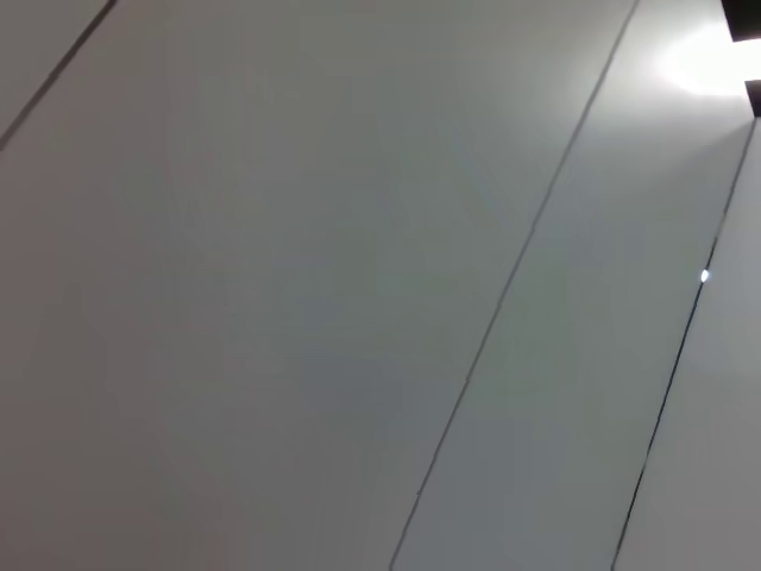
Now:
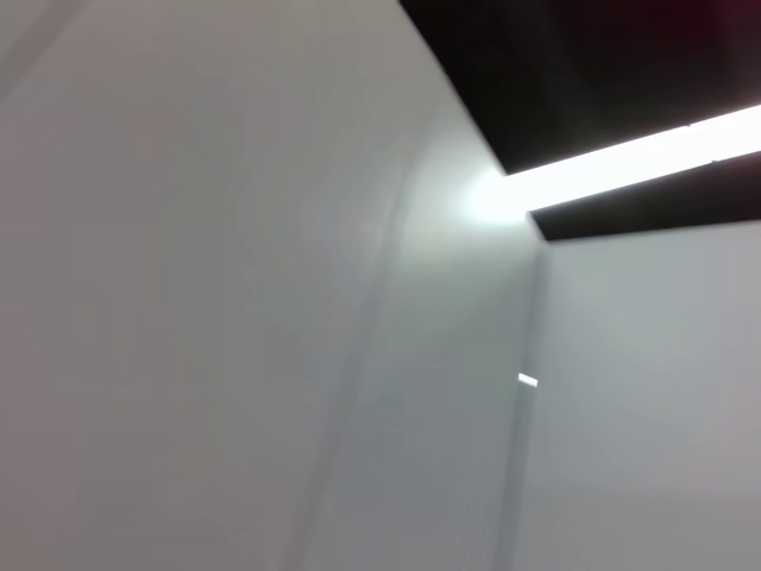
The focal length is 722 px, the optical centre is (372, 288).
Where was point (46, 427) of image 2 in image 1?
[306, 233]
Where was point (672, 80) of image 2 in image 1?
out of view
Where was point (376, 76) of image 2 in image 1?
out of view
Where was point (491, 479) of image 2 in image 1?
[686, 371]
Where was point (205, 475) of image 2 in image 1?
[425, 306]
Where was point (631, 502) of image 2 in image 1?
out of view
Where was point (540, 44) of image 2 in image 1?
out of view
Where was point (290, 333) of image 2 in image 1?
[518, 186]
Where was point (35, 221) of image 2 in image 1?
[314, 35]
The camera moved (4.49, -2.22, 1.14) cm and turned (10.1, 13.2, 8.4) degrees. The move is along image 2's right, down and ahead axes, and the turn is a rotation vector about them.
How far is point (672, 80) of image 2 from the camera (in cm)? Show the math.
Match in image 1: out of view, so can't triangulate
Depth ≈ 195.5 cm
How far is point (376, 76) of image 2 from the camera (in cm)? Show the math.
Match in image 1: out of view, so can't triangulate
Depth ≈ 79.6 cm
